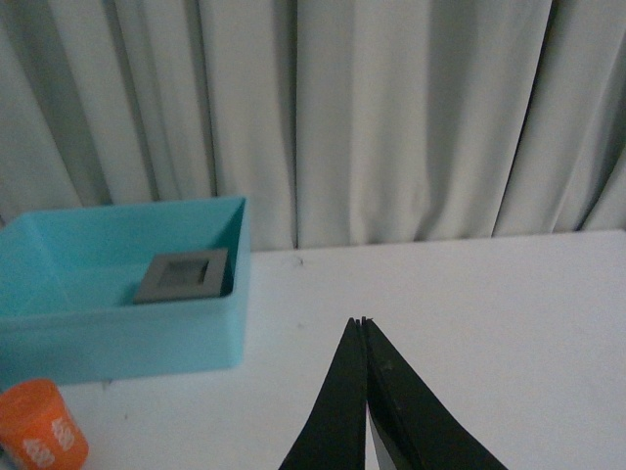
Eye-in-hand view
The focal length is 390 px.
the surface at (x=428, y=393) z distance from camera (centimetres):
7.3
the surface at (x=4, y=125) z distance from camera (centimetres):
49.4
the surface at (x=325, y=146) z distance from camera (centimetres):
52.9
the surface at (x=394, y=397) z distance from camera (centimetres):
7.1
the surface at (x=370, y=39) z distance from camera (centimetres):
46.3
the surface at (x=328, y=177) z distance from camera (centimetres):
55.9
